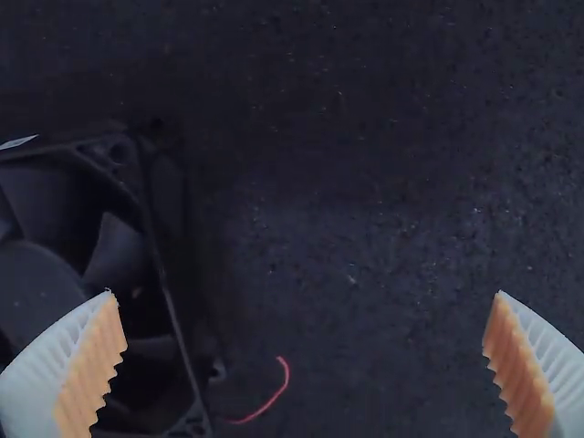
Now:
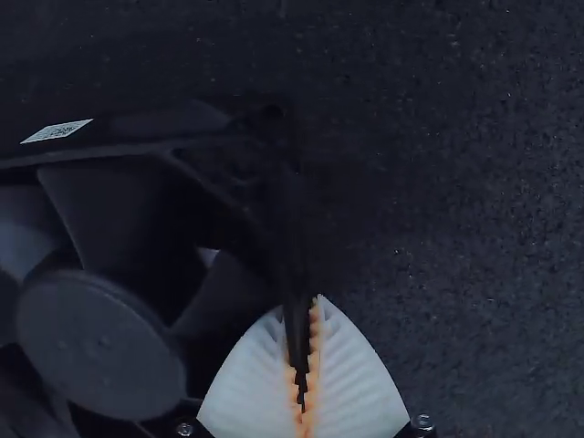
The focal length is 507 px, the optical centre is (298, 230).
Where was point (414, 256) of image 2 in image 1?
[279, 230]
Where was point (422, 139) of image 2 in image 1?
[274, 135]
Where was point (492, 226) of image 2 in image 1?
[340, 201]
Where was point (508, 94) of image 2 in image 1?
[341, 93]
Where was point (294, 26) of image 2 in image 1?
[175, 60]
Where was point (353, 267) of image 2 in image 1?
[232, 242]
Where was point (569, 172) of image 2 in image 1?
[405, 151]
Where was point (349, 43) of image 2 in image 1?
[215, 68]
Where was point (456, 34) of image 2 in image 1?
[294, 52]
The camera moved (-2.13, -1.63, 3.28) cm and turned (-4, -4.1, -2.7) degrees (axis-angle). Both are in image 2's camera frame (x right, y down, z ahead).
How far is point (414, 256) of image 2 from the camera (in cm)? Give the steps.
Same point in image 1: (279, 230)
Lens distortion: small
With the camera's turn undone = (279, 230) rotated by (4, 4.1, 2.7) degrees = (316, 195)
Shift in x = 316 - 414 = -98 px
Pixels from centre = 316 - 298 = 18 px
Depth = (focal length * move right - pixels from centre * move ahead) / shift = (507 * (-2.13) - 18 * 3.28) / (-98) = (-1079.91 - 59.04) / (-98) = -1138.95 / (-98) = 11.6 cm
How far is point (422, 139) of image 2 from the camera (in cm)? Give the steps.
Same point in image 1: (274, 135)
Lens distortion: small
With the camera's turn undone = (274, 135) rotated by (4, 4.1, 2.7) degrees = (316, 98)
Shift in x = 316 - 422 = -106 px
Pixels from centre = 316 - 298 = 18 px
Depth = (focal length * move right - pixels from centre * move ahead) / shift = (507 * (-2.13) - 18 * 3.28) / (-106) = (-1079.91 - 59.04) / (-106) = -1138.95 / (-106) = 10.7 cm
